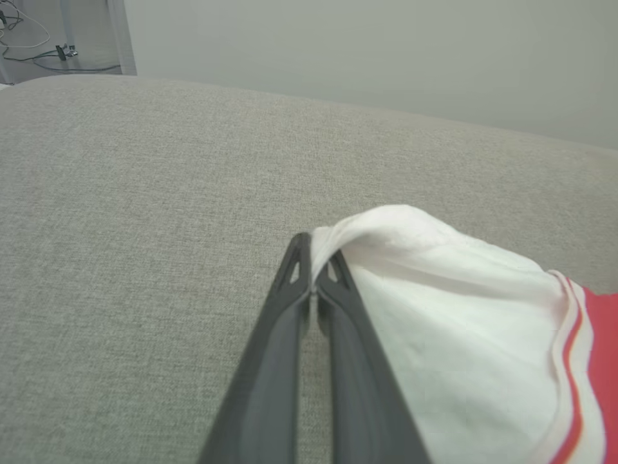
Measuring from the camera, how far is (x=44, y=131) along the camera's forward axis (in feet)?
0.785

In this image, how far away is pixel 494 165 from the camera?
294mm

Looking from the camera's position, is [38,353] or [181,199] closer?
[38,353]

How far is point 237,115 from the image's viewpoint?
0.962 ft

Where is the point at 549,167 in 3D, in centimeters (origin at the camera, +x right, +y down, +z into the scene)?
(24.4, -6.5, 31.5)

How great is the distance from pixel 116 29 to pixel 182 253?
570 millimetres

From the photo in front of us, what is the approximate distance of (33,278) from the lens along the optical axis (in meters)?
0.152

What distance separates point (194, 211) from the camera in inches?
7.69

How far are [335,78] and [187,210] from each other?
0.477 m

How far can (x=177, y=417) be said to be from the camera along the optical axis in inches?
4.95

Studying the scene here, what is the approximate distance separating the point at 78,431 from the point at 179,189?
139mm

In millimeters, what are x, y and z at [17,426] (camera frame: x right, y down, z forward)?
(-113, 76, 115)

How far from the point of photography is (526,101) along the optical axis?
0.583 meters

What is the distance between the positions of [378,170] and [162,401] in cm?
21.0

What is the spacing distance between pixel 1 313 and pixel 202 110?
22.2cm

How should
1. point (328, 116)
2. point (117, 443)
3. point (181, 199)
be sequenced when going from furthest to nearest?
point (328, 116) > point (181, 199) > point (117, 443)

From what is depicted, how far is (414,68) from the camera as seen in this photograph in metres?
0.551

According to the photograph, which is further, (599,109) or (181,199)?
(599,109)

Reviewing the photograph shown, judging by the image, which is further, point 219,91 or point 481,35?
point 481,35

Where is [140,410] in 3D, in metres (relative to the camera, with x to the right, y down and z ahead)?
(-0.068, 0.072, 0.125)

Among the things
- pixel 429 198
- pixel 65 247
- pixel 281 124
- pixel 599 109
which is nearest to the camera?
pixel 65 247

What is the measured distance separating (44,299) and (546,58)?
2.440 ft

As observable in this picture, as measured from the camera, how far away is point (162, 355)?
0.455ft
